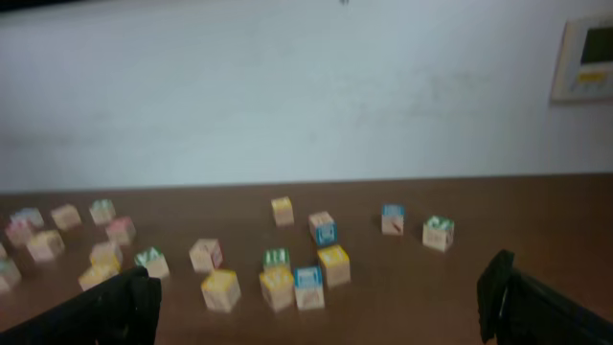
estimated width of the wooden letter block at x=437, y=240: 39 millimeters.
